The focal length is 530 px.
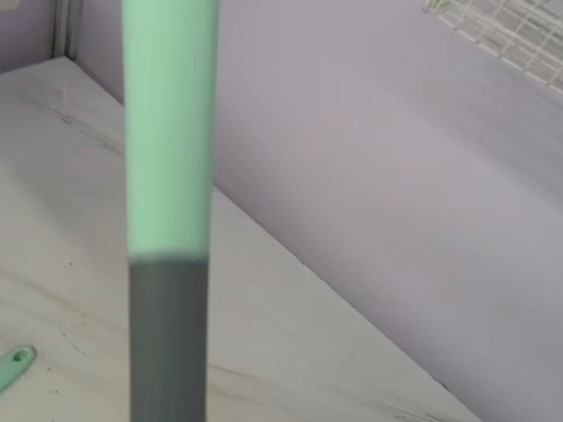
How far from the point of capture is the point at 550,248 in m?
0.50

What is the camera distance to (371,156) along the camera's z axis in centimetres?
56.1

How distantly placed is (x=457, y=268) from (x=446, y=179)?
82mm

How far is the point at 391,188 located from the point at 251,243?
156 millimetres

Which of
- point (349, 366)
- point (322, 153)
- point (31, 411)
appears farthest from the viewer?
point (322, 153)

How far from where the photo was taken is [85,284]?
479 mm

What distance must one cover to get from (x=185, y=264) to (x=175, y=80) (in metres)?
0.02

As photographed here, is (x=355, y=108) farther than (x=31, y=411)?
Yes

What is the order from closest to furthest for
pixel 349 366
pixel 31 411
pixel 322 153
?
pixel 31 411
pixel 349 366
pixel 322 153

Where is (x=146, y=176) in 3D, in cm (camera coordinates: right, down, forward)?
(-1.9, -0.4, 7.1)

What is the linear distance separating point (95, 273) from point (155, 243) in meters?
0.46

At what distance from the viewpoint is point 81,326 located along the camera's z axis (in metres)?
0.45

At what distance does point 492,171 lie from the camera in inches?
19.94

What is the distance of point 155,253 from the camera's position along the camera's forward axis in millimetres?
72

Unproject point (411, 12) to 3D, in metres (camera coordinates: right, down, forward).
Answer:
(0.101, -0.154, 0.502)

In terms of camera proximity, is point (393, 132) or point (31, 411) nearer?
point (31, 411)

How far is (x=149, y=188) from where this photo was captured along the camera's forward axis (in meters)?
0.07

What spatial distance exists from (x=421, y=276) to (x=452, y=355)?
0.08 metres

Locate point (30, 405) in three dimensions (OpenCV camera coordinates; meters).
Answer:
(-0.201, 0.145, 0.380)

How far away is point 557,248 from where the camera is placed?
0.50 metres

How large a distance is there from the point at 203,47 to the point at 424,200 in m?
0.49

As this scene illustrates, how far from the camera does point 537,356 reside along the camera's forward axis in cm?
53.2
